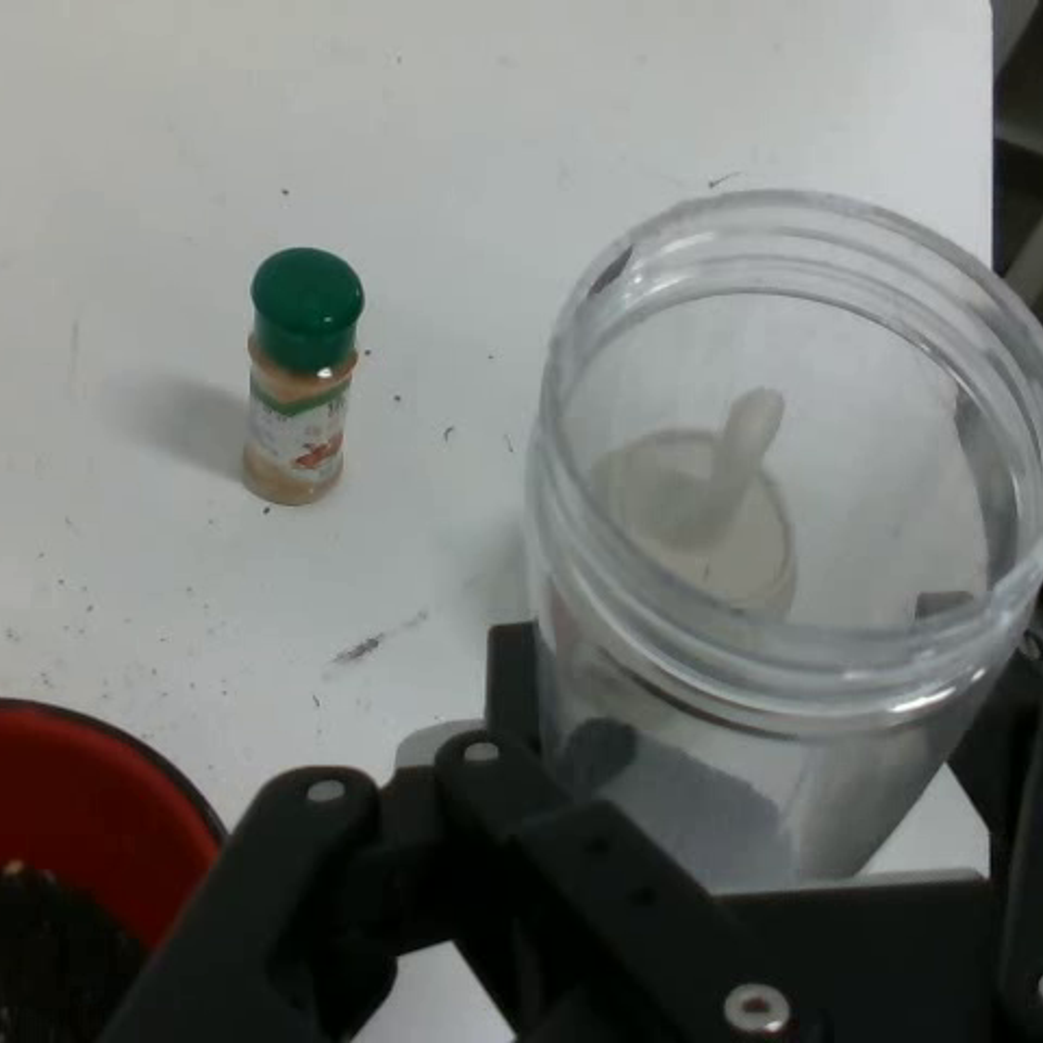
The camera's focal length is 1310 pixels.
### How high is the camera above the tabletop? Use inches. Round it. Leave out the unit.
16

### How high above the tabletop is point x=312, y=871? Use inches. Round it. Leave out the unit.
12

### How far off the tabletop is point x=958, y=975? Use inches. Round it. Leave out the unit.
13

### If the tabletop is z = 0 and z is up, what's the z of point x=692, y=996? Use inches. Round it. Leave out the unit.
13

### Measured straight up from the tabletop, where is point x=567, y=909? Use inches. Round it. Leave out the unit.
12

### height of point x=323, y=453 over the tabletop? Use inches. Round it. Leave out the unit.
1

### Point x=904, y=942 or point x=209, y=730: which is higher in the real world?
point x=904, y=942

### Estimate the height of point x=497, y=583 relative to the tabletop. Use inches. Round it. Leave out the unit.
0

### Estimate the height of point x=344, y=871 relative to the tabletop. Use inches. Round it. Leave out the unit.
11

